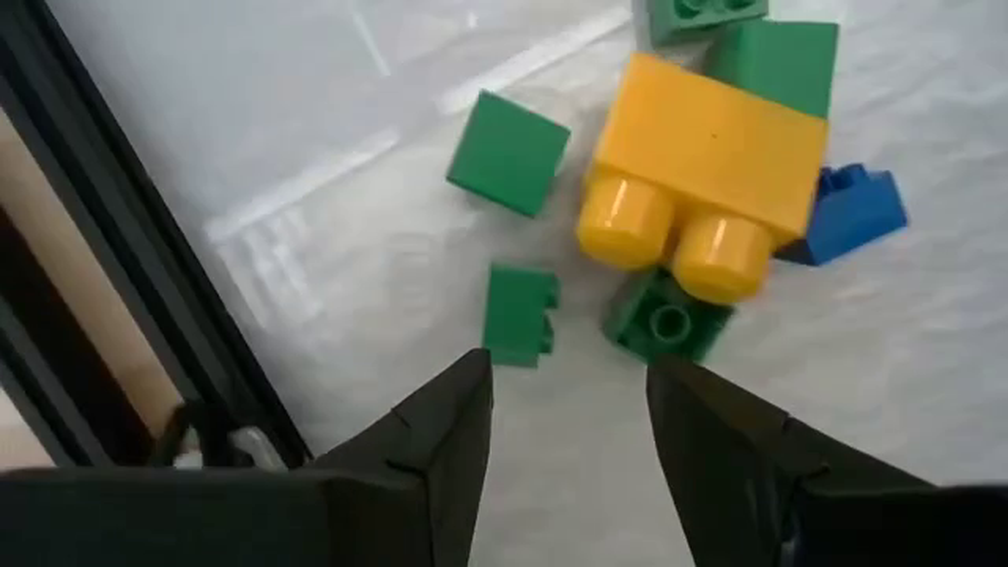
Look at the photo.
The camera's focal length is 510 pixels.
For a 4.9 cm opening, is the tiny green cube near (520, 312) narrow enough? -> yes
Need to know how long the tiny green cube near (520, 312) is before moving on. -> Around 3.3 cm long.
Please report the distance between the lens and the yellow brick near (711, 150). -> Estimated at 14.7 cm.
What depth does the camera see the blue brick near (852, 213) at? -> Roughly 15.8 cm.
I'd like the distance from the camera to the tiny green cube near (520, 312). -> 16.3 cm or so.
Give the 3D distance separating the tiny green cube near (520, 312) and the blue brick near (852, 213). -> 10.9 cm or so.
